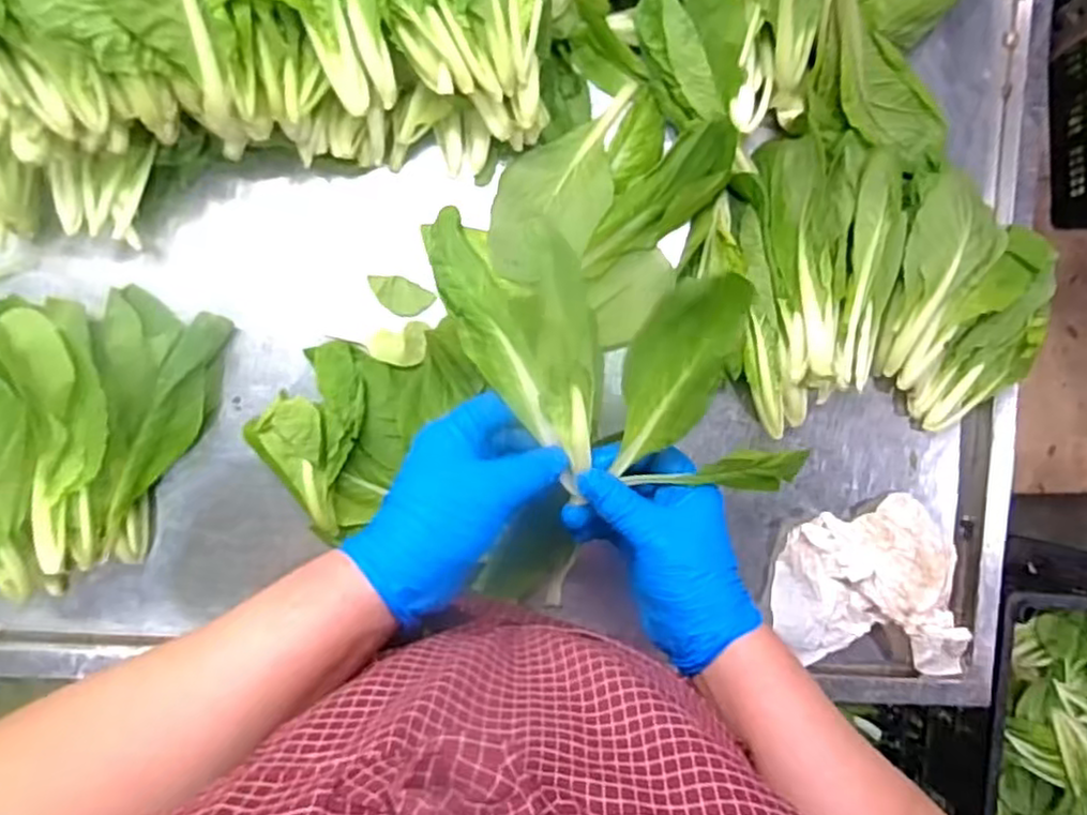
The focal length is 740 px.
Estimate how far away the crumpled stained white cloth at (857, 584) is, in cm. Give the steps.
Opposite edges: (767, 584), (953, 584)
Actual size ≈ 14.3 cm
Size in pixels = 953 − 767 = 186 px
Distance from the camera = focal length × actual size ÷ size in pixels = 740 × 14.3 ÷ 186 = 56.9 cm
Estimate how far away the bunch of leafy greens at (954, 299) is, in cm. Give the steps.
Opposite edges: (973, 183), (915, 425)
Actual size ≈ 19.0 cm
Size in pixels = √((973 − 915)² + (425 − 183)²) = 249 px
Distance from the camera = focal length × actual size ÷ size in pixels = 740 × 19.0 ÷ 249 = 56.5 cm
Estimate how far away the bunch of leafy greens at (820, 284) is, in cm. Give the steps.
Opposite edges: (782, 137), (799, 423)
Actual size ≈ 21.2 cm
Size in pixels = √((799 − 782)² + (423 − 137)²) = 287 px
Distance from the camera = focal length × actual size ÷ size in pixels = 740 × 21.2 ÷ 287 = 54.7 cm
